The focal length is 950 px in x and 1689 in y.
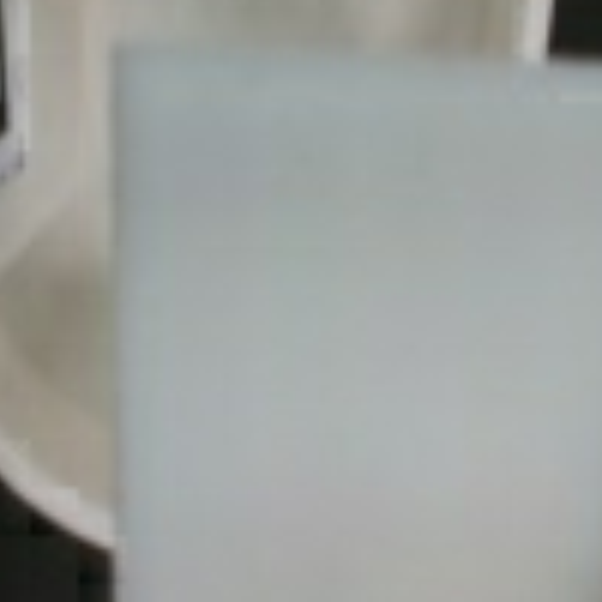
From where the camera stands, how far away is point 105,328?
16.4cm

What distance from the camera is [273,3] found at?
0.157m

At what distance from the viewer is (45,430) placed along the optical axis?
0.497 ft

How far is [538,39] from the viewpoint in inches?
6.00

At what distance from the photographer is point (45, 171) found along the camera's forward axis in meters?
0.135

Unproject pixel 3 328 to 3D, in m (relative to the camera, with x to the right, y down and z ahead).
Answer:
(-0.050, 0.003, 0.158)

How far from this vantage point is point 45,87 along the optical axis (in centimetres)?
13.4

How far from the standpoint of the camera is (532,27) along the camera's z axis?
0.498 ft

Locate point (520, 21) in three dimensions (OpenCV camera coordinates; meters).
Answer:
(0.035, -0.025, 0.153)

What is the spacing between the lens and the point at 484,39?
0.528ft

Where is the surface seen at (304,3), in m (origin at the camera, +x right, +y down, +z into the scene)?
(0.000, -0.028, 0.158)

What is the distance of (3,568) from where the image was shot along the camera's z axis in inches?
6.72

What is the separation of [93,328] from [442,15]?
0.067 m
